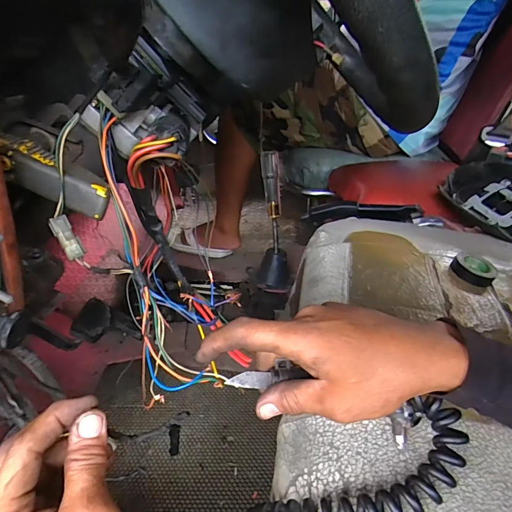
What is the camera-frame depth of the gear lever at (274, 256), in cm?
85.9
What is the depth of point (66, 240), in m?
0.279
